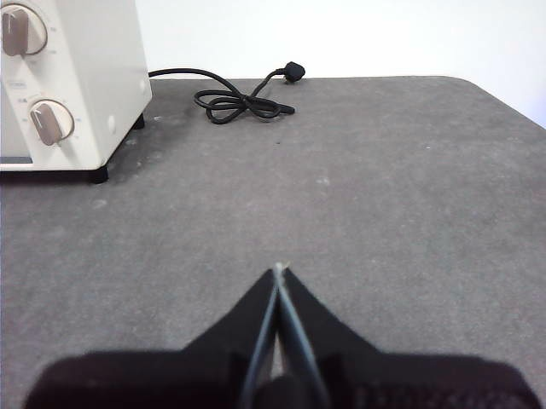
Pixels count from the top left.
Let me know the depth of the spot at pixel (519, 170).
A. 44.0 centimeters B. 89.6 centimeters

A

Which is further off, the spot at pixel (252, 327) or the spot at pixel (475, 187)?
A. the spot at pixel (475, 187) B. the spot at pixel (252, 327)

A

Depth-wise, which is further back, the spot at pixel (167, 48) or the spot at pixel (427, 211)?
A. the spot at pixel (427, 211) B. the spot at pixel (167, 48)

B

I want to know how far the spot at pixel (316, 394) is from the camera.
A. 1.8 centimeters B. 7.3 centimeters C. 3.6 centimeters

B

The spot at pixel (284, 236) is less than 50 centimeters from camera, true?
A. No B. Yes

B

